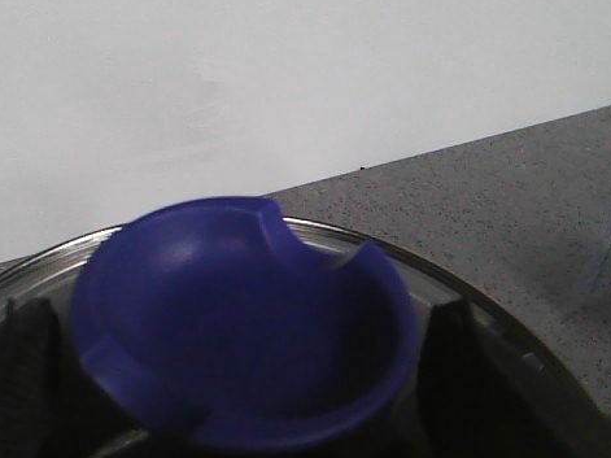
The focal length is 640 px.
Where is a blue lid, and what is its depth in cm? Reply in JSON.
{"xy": [235, 336], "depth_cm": 11.8}
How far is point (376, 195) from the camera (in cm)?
48.0
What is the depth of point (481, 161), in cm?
52.6
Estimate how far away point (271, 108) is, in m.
0.44
